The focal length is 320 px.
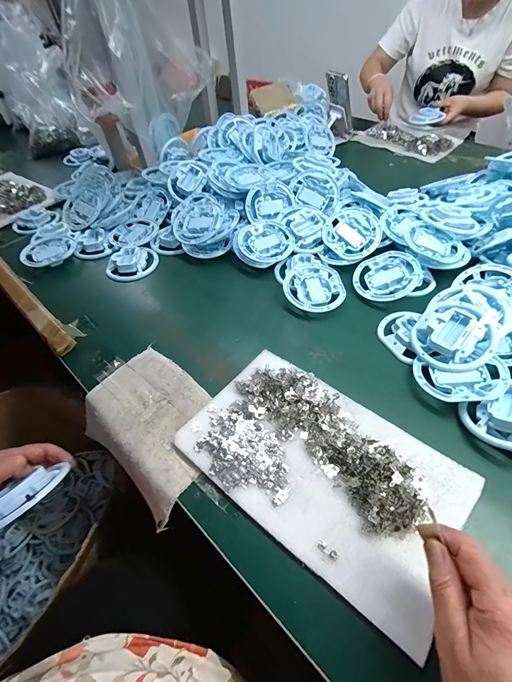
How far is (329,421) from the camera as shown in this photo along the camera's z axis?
393 millimetres

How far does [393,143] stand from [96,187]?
0.887m

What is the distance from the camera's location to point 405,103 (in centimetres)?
125.4

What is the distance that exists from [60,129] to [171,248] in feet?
3.292

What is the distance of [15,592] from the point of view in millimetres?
753

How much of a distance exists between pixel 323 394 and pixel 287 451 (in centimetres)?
8.9

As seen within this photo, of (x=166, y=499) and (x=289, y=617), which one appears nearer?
(x=289, y=617)

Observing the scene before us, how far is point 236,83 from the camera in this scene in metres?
0.911

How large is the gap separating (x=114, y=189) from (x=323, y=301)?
658mm

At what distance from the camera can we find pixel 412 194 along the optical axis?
716mm

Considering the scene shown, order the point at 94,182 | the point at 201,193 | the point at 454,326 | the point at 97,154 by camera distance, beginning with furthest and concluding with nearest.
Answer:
the point at 97,154
the point at 94,182
the point at 201,193
the point at 454,326

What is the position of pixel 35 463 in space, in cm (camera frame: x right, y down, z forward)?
(-28.8, 16.0, 41.3)

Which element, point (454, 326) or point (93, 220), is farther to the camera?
point (93, 220)

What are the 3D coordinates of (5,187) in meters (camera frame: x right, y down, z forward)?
(-0.854, -0.523, 1.080)

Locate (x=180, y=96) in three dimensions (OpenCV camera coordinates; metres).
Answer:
(-0.199, -0.644, 0.833)

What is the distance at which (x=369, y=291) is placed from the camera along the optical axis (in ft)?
1.796

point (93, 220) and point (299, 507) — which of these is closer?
point (299, 507)

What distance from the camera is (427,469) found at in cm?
36.1

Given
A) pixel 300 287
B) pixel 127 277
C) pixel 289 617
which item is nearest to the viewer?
pixel 289 617

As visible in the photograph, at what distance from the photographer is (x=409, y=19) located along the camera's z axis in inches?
41.92

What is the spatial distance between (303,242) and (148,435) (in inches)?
17.40

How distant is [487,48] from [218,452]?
1.499m

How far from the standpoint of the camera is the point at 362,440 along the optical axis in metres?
0.381
